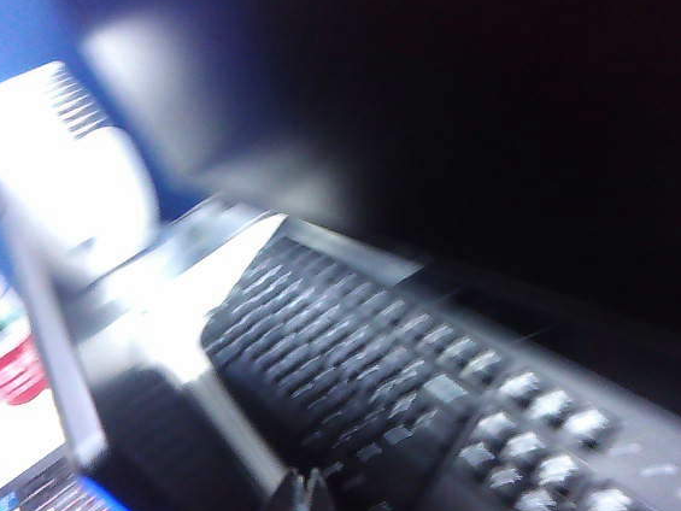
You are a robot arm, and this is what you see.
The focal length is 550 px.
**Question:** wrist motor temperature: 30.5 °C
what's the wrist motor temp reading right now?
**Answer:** The wrist motor is at 30.5 °C.

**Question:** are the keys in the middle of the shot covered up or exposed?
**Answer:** Exposed

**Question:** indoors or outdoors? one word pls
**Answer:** Indoors

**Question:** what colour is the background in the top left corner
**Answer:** Blue

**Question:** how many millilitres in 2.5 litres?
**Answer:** 2500 millilitres

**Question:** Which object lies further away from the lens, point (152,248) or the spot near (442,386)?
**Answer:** point (152,248)

